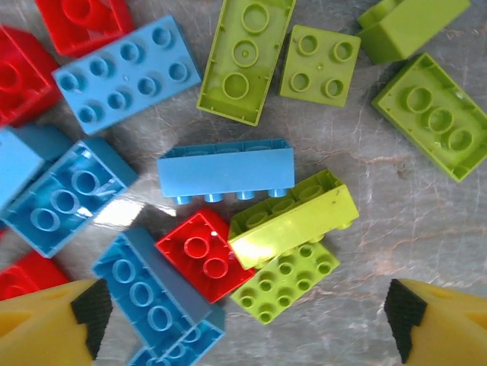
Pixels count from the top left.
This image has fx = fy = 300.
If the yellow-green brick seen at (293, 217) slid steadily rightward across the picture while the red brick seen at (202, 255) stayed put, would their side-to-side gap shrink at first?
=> no
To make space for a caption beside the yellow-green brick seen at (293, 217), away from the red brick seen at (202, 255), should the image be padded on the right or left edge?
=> right
